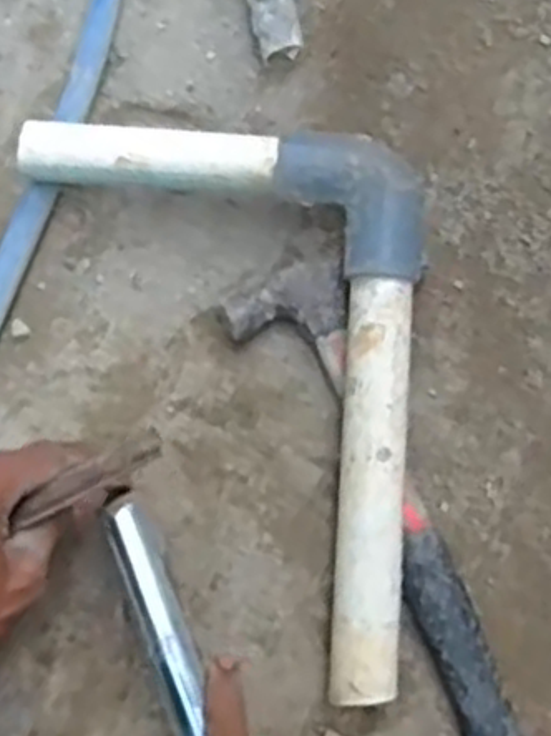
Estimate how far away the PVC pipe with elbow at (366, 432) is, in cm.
55.0
